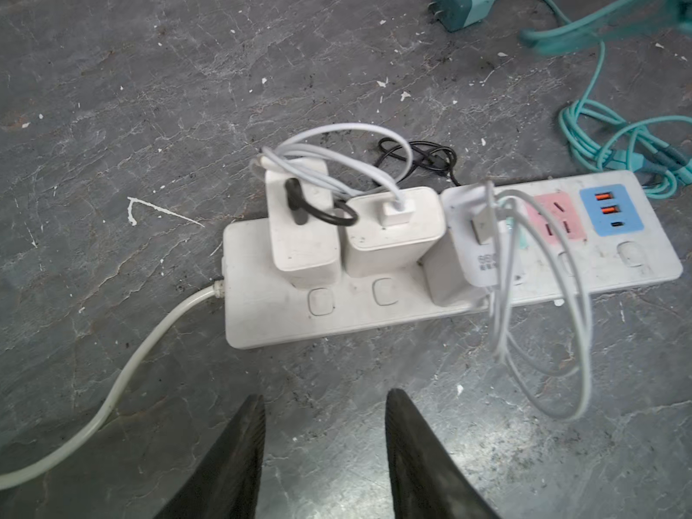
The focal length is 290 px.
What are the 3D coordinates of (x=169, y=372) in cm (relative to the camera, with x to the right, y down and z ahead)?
(-12.2, 7.2, 19.4)

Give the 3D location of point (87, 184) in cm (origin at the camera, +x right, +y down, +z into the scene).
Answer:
(-21.7, -5.9, 22.5)

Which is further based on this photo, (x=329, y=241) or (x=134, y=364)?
(x=134, y=364)

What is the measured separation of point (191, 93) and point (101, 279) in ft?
0.560

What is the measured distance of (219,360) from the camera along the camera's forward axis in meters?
0.199

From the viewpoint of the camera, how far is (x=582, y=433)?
205 mm

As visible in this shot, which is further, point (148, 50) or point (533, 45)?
point (533, 45)

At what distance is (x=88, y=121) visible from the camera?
0.240m

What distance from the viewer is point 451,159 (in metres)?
0.245

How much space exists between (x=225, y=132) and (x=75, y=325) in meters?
0.180

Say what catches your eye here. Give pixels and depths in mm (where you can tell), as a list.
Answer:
- pink socket (559, 215)
- blue USB panel (607, 209): 217 mm
- power strip (360, 315): 183 mm

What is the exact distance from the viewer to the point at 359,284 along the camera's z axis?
188 mm

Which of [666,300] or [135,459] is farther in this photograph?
[666,300]

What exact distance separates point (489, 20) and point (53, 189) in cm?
43.7

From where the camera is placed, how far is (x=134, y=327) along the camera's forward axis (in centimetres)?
20.0

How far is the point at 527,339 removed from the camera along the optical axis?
0.218m

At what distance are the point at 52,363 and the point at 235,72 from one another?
0.266 metres

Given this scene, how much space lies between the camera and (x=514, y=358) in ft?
0.701
